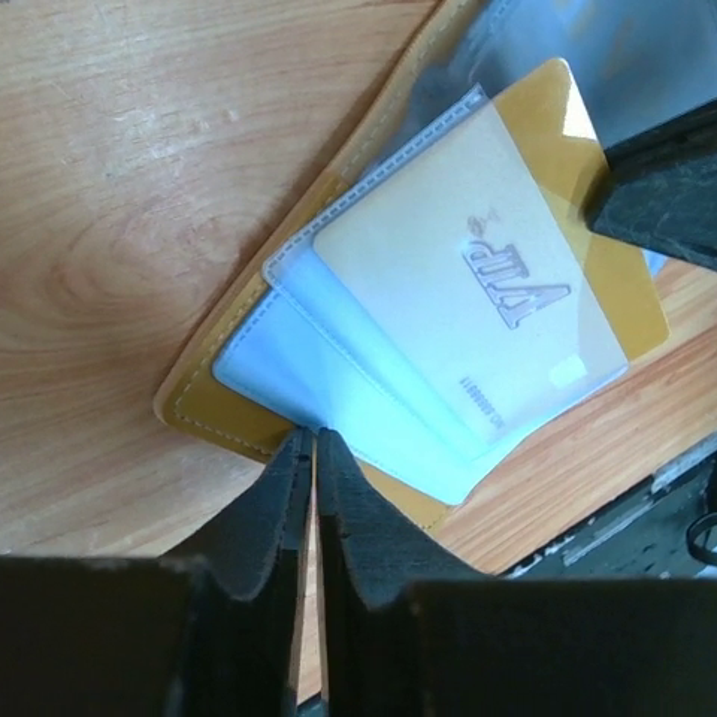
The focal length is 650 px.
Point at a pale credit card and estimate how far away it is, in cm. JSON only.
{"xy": [447, 253], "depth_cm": 12.9}
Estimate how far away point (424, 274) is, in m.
0.13
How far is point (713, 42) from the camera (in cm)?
15.0
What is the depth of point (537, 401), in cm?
16.1
